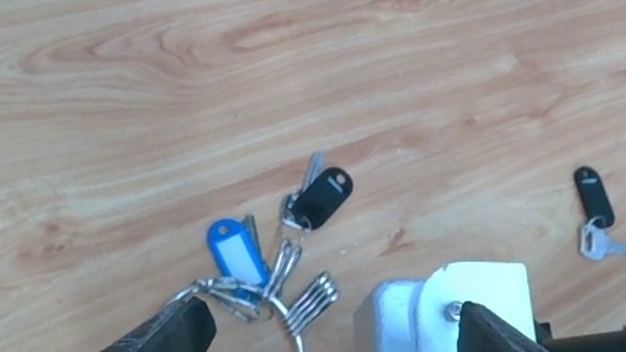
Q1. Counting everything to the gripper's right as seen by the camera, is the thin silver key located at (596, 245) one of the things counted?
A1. Yes

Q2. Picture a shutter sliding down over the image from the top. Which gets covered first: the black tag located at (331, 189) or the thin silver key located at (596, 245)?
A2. The black tag

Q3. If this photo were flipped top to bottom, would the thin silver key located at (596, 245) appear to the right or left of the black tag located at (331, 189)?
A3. Right

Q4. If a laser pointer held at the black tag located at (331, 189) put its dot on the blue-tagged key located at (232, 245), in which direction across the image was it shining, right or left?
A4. Left

